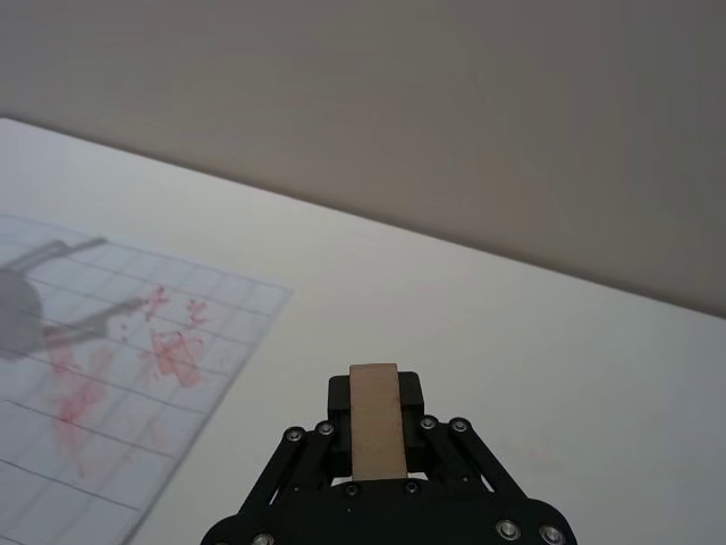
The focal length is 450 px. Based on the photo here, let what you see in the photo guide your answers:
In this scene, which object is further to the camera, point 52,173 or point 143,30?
point 52,173

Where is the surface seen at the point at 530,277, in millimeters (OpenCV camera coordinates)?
(140, 4, 371)

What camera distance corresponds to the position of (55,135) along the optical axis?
50.1 cm

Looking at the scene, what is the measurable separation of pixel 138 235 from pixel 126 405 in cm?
16.8

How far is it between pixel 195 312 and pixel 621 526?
303mm

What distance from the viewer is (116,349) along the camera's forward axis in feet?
1.018

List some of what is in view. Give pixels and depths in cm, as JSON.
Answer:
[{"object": "stamp", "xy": [374, 424], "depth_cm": 14.7}]

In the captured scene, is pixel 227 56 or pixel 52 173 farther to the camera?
pixel 52 173

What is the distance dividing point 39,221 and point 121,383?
8.17 inches

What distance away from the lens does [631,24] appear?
0.853 feet

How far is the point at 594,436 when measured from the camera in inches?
10.96

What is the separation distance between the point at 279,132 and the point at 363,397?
328 millimetres

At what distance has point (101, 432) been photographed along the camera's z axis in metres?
0.267

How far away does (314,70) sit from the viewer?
1.200 ft

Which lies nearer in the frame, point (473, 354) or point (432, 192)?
point (473, 354)

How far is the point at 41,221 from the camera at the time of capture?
1.307ft

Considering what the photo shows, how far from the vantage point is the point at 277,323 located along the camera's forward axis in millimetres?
333

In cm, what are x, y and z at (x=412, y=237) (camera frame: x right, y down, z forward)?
(4.6, -3.2, 40.6)
